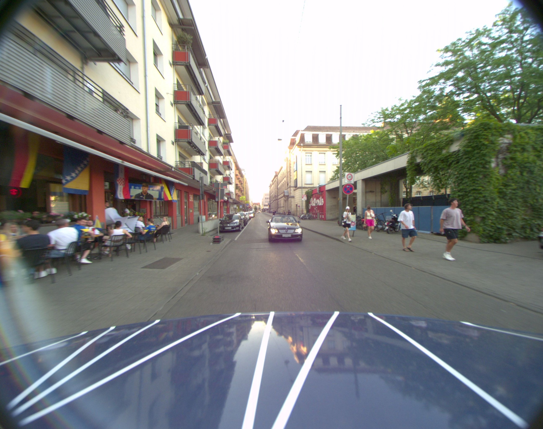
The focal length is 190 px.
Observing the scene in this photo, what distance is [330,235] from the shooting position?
12242 millimetres

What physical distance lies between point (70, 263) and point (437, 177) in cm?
1475

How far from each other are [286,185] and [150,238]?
5196 centimetres

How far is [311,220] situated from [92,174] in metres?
24.5

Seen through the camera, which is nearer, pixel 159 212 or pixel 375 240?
pixel 375 240

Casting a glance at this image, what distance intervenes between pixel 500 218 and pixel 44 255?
1494 cm

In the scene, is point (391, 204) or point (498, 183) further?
point (391, 204)

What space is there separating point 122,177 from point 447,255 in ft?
41.7

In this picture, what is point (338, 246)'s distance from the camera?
923 centimetres

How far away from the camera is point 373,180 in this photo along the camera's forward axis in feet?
58.3

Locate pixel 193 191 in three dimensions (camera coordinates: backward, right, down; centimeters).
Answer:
(-1825, -754, -236)

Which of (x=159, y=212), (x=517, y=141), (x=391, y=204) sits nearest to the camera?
(x=517, y=141)

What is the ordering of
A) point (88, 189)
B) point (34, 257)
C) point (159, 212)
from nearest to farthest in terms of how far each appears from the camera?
1. point (34, 257)
2. point (88, 189)
3. point (159, 212)

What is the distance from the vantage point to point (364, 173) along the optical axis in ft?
54.6

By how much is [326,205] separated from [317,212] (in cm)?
427

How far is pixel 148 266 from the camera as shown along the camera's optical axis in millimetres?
6010

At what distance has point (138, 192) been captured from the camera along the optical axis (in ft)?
31.8

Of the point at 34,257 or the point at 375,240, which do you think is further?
the point at 375,240

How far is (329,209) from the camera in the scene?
26.4m

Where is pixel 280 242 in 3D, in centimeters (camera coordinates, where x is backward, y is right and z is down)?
(-1013, 44, 137)

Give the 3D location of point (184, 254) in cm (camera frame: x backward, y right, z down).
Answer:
(-757, -349, 151)

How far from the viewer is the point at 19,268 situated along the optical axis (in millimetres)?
3593

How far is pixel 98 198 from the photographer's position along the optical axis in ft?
24.7
